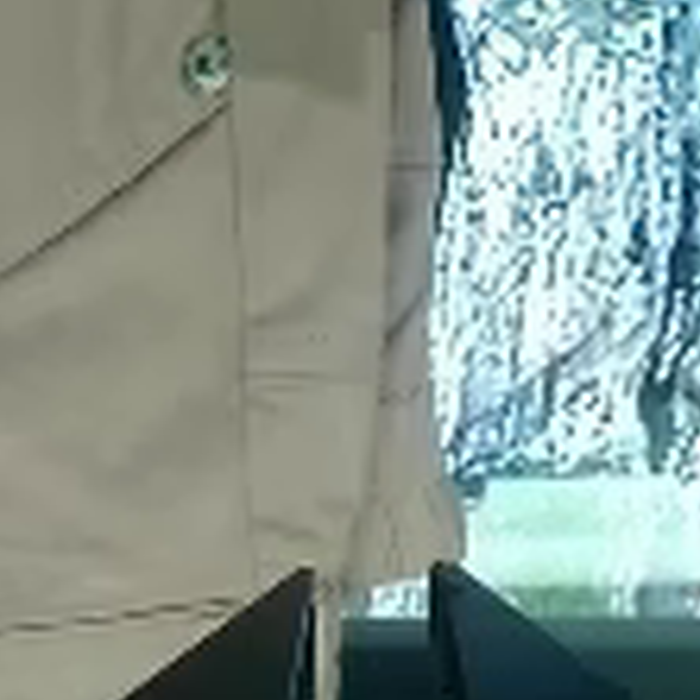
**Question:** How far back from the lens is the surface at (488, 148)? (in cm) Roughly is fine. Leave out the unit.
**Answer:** 28

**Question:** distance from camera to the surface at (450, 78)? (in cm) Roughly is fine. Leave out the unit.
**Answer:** 28

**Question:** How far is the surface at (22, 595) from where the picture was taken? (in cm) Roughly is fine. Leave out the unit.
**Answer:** 28

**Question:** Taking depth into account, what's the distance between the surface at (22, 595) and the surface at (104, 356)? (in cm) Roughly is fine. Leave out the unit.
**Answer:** 5

